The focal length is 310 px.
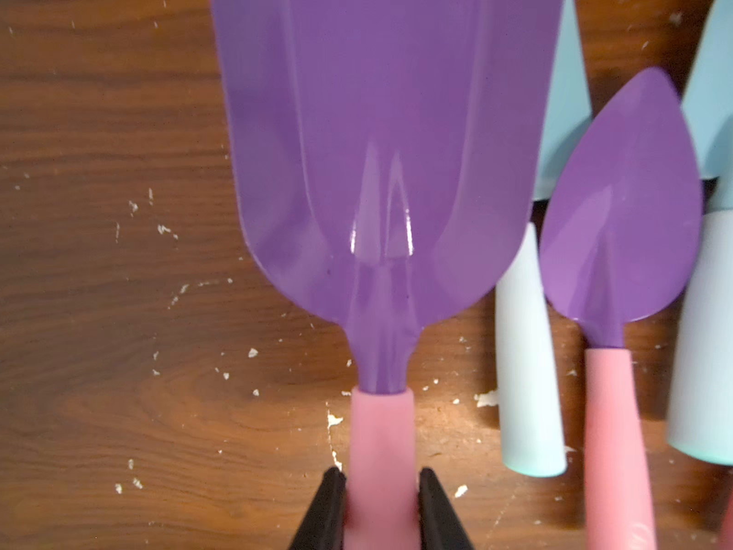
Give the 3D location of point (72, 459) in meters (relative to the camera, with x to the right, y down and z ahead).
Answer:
(-0.159, 0.094, 0.168)

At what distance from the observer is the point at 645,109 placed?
132 millimetres

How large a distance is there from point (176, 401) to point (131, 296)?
56 mm

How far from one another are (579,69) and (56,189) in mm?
258

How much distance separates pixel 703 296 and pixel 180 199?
25.2cm

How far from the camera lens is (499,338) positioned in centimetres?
13.8

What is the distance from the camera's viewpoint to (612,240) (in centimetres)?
14.5

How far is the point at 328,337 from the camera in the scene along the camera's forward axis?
15.7cm

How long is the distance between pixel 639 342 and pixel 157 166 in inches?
10.17

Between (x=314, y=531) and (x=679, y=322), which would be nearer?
(x=314, y=531)

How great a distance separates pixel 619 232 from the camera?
0.144m

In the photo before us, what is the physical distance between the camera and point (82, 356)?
16.6 cm

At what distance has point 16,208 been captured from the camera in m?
0.165

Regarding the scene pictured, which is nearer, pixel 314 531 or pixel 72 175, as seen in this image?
pixel 314 531

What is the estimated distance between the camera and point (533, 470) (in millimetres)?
122

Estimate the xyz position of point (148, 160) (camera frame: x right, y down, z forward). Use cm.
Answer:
(-10.9, -5.4, 16.0)

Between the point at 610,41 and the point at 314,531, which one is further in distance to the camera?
the point at 610,41
